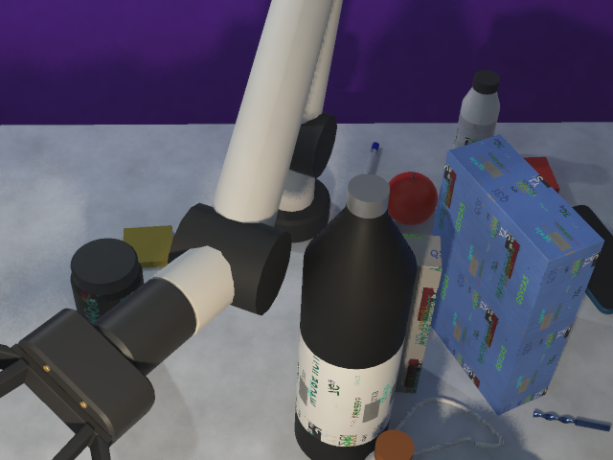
Prompt: depth of the bottle at (479, 109)
Measure in cm. Digits only.
Response: 107.4

Prompt: Which is at a greater distance from the camera, the tile at (150, 244) or pixel (513, 117)?
Response: pixel (513, 117)

Prompt: Along the viewing direction, how far away is pixel (116, 242)? Measure in cm. Digits only.
Response: 85.3

Prompt: Judging from the image, how far is the tile at (150, 244) from pixel (343, 132)? Measure in cm. Digits only.
Response: 30.9

Prompt: Taking pixel (303, 440) as the reference, how far behind it is pixel (527, 159) in depth? Measure in cm. Digits only.
Response: 28.3

